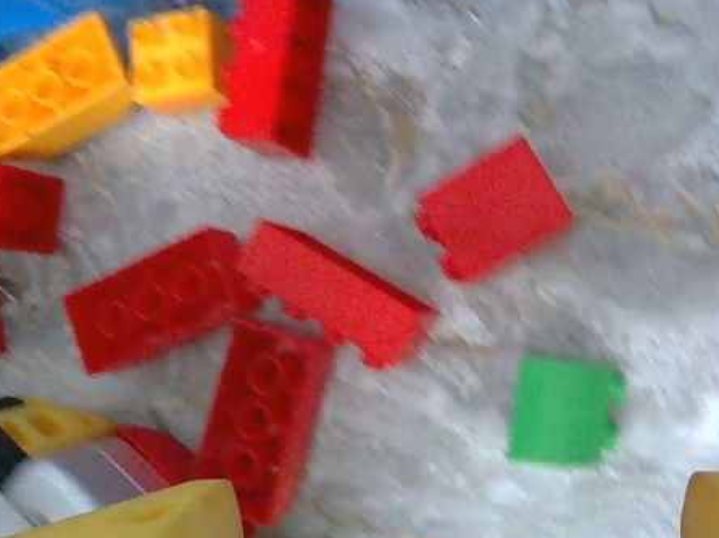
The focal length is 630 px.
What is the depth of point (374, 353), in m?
0.20
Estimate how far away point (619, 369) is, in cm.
21.2
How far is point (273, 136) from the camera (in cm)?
20.9
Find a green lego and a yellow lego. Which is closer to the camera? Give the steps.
Green lego: pixel (561, 426), depth ≈ 18.8 cm
Yellow lego: pixel (54, 95), depth ≈ 24.1 cm
Depths: 18.8 < 24.1
Closer to the camera: green lego
